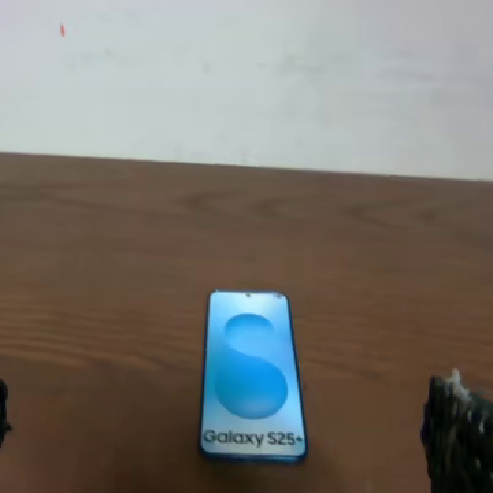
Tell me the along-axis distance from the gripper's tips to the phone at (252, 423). 0.157 m
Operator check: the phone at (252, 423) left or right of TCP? Right
